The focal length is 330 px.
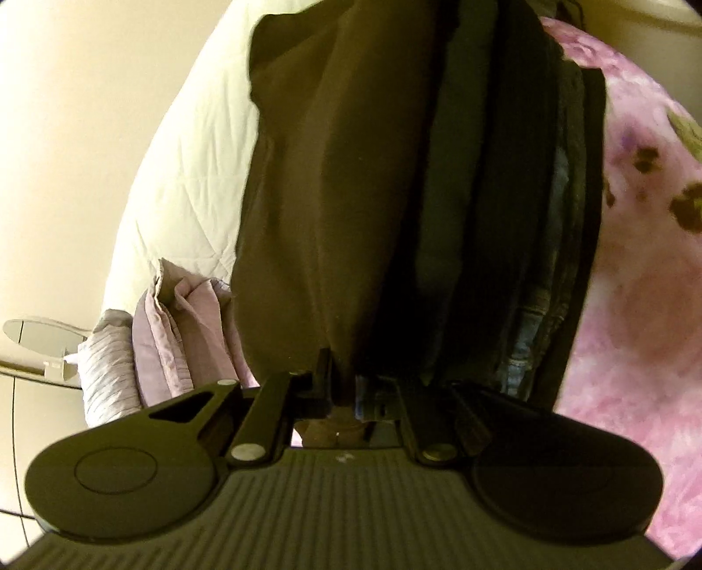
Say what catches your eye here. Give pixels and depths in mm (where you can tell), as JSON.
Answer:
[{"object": "small round stand", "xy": [39, 333]}, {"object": "dark brown garment", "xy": [333, 184], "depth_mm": 131}, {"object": "grey striped pillow", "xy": [107, 373], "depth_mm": 483}]

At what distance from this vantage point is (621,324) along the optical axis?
7.63 inches

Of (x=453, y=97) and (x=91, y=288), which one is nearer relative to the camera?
(x=453, y=97)

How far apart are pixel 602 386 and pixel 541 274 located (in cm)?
13.7

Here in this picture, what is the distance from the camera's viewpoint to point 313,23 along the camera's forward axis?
223 mm

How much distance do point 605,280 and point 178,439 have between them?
0.296m

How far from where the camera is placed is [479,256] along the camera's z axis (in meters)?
0.147

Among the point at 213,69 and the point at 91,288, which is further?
the point at 91,288

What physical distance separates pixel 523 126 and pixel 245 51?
35.9 cm

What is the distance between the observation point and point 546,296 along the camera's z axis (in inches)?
6.76

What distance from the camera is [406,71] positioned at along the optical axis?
0.124m

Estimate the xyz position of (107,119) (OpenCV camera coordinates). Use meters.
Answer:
(-0.467, -0.324, 0.437)

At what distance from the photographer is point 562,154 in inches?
6.69

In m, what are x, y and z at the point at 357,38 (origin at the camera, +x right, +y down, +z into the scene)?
(0.005, -0.125, 0.129)

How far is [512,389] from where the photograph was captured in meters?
0.173

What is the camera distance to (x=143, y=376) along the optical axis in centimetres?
50.0

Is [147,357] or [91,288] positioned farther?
[91,288]

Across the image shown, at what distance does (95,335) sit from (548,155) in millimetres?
748
